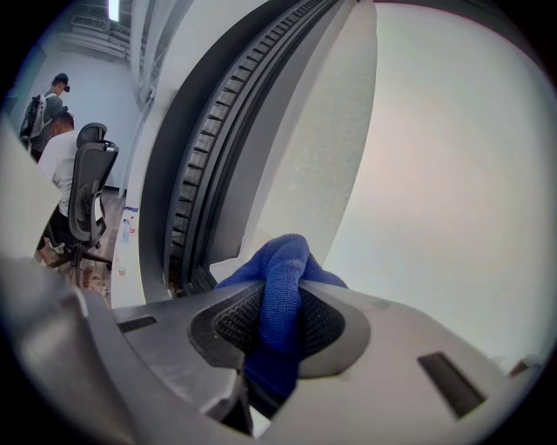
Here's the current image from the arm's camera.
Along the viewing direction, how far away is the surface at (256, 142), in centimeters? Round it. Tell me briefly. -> Relative to the camera, the surface at (256, 142) sits at a depth of 11 centimeters.
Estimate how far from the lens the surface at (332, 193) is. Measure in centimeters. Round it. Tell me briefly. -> Along the camera's viewing axis, the surface at (332, 193) is 11 centimeters out.
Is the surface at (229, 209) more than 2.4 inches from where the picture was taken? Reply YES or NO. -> YES
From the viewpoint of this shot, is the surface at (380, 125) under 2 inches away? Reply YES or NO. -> NO
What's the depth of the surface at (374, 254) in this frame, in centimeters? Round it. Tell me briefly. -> The range from the camera to the surface at (374, 254) is 9 centimeters.
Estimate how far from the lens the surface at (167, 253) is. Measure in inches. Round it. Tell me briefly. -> From the lens, the surface at (167, 253) is about 4 inches away.
